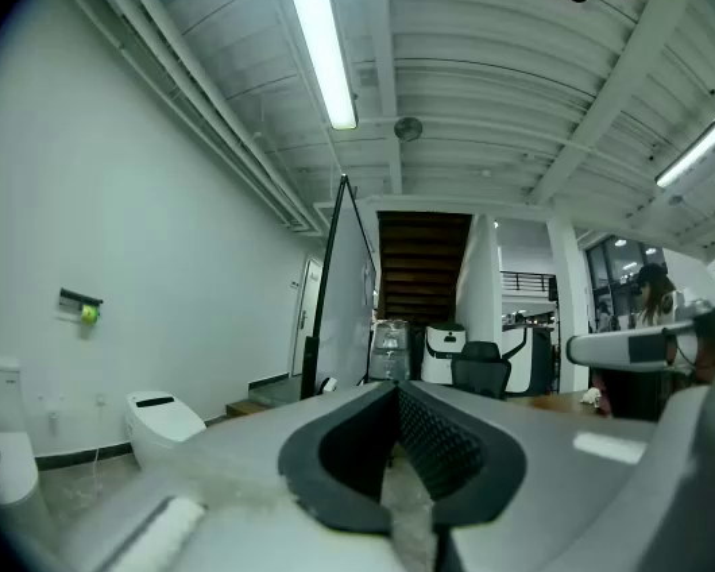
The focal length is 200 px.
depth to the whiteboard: 0.82 m
